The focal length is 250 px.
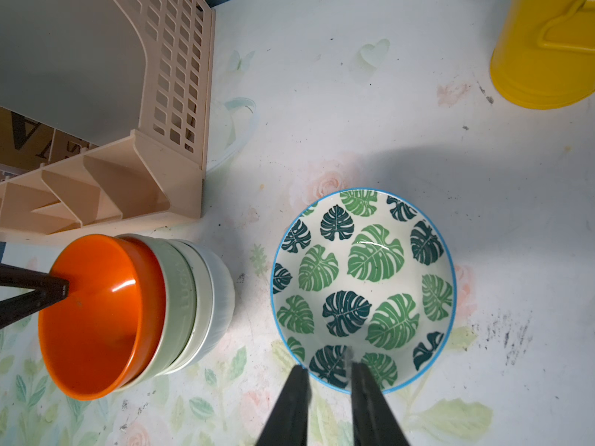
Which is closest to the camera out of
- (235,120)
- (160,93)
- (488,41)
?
(488,41)

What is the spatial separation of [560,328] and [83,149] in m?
0.535

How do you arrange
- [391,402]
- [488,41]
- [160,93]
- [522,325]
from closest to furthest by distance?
[522,325] < [391,402] < [488,41] < [160,93]

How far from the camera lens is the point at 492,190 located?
0.211 meters

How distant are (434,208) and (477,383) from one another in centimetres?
14.2

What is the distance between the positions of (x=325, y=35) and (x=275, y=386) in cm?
39.6

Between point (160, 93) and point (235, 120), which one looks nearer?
point (160, 93)

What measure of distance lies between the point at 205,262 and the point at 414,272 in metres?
0.187

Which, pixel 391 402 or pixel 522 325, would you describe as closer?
pixel 522 325

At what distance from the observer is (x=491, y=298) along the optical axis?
0.195 m

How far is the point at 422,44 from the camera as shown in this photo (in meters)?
0.271

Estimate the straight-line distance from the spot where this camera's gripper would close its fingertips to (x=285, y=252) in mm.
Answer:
106

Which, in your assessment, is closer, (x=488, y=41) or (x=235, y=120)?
(x=488, y=41)

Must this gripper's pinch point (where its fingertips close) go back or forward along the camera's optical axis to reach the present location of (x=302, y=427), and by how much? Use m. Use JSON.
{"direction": "back", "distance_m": 0.024}

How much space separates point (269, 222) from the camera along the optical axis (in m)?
0.304

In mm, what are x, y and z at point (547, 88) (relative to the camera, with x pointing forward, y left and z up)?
(188, -205, 103)

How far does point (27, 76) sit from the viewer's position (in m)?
0.266

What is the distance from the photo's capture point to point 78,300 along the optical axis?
230 mm

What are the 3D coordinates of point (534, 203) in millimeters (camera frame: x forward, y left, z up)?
(195, -203, 15)

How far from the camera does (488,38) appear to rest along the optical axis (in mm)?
241

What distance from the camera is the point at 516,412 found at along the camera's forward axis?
6.77 inches

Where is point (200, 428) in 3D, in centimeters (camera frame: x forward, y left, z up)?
(28.5, 10.6, -21.4)

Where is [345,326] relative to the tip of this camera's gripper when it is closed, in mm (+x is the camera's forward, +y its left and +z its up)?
(105, -29, -25)

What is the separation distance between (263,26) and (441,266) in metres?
0.399

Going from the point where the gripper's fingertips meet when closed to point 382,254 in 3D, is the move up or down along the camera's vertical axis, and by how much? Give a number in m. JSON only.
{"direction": "up", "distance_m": 0.029}

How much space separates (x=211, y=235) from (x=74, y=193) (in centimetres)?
20.0

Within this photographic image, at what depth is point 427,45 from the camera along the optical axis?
268mm
